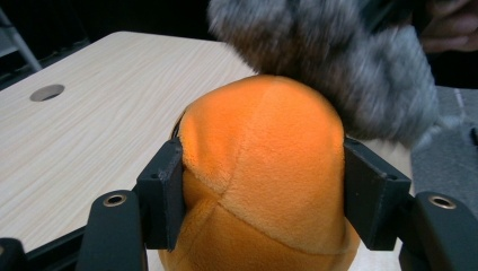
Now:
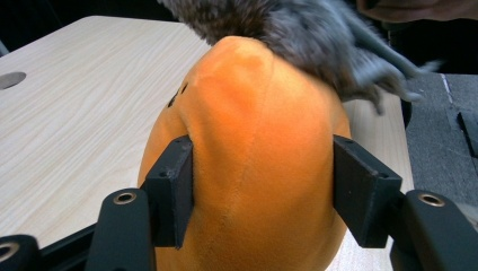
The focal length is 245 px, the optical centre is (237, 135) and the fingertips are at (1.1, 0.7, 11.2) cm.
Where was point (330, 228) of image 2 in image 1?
[342, 239]
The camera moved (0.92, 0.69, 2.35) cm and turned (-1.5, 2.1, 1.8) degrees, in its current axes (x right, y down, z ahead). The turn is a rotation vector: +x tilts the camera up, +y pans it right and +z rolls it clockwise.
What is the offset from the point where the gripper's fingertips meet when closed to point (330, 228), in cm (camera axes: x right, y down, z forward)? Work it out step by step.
Match in image 1: (342, 239)
Lens distortion: small
With the camera's turn undone = (342, 239) rotated by (1.5, -2.1, -1.8) degrees = (334, 227)
Parallax in x = 334 − 330 = 4 px, too small to triangulate
Depth ≈ 9.2 cm
Right of the camera = (x − centre x) × depth / focal length = (330 − 237) × 9.2 / 245 = 3.5 cm
Down from the camera = (y − centre y) × depth / focal length = (228 − 135) × 9.2 / 245 = 3.5 cm
From the fingertips = (right, down, depth) − fingertips = (3.5, 3.5, 9.2) − (1.1, 0.7, 11.2) = (2.4, 2.8, -2.0) cm
If I closed now, would that point be between the fingertips? no
